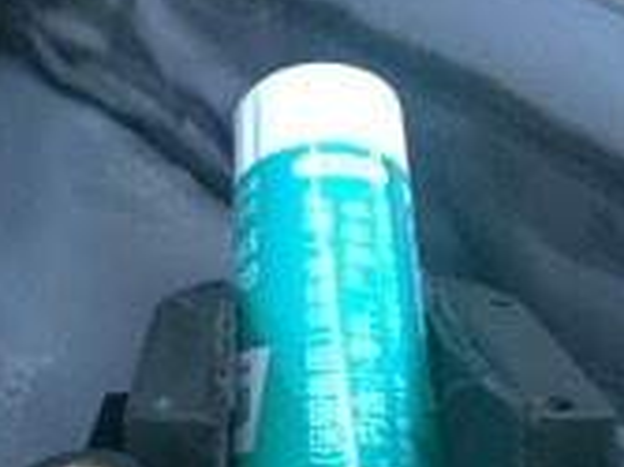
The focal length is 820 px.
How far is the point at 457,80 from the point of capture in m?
0.159

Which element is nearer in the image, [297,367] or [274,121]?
[297,367]

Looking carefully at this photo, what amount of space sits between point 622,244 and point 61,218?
4.24 inches

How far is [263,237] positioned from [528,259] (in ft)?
0.219

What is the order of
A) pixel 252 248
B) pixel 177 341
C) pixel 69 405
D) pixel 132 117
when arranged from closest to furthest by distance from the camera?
pixel 177 341
pixel 252 248
pixel 69 405
pixel 132 117

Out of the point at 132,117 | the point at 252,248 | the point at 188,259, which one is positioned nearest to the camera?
the point at 252,248

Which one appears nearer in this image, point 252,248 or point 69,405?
point 252,248

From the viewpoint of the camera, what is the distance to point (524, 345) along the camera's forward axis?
0.087 m

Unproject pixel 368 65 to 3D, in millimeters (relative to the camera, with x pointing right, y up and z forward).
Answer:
(11, 34, 170)

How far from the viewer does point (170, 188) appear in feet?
0.574

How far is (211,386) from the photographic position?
0.078 metres

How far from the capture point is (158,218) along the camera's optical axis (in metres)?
0.170

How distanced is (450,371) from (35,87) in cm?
13.8

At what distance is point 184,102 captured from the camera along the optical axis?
187 mm

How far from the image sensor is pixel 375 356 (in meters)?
0.091

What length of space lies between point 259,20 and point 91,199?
5.4 centimetres

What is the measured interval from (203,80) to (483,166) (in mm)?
68

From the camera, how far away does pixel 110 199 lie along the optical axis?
171 mm

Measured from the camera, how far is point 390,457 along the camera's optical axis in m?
0.085

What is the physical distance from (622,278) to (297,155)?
0.066 meters

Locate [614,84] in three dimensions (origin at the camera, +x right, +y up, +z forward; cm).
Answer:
(5.9, 2.9, 16.5)

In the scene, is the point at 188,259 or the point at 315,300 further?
the point at 188,259

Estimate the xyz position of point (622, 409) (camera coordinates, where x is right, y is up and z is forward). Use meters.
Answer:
(0.055, -0.032, 0.146)
